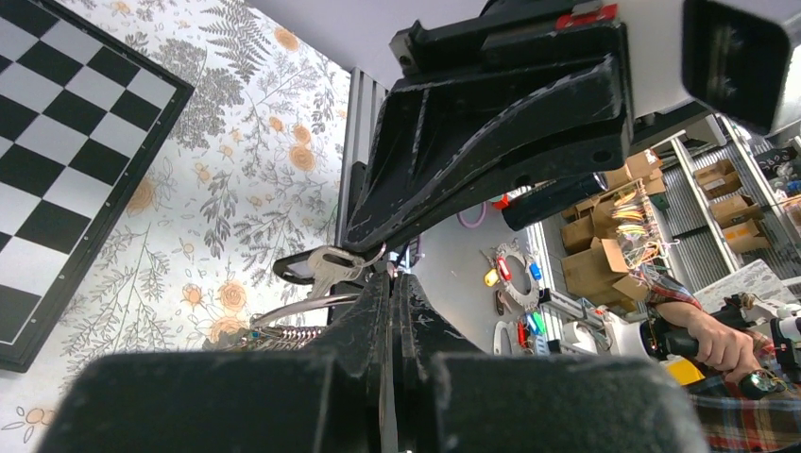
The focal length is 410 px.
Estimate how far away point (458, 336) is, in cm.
8.9
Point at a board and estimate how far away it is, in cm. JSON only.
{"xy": [93, 103], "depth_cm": 37.2}
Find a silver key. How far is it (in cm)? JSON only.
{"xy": [332, 273], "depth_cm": 18.0}
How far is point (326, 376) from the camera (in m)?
0.035
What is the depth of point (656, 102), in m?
0.168
